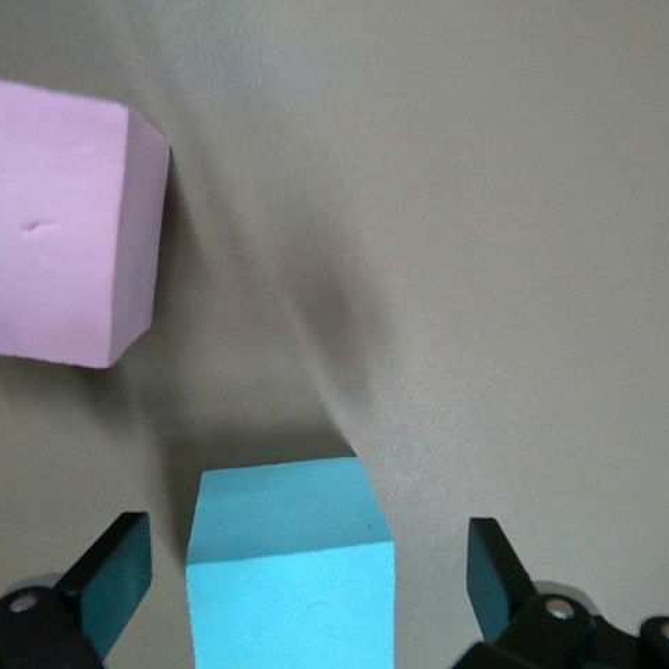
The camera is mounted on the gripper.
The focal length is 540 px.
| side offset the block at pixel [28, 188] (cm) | left by 6.1 |
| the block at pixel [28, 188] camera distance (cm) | 12.1 |
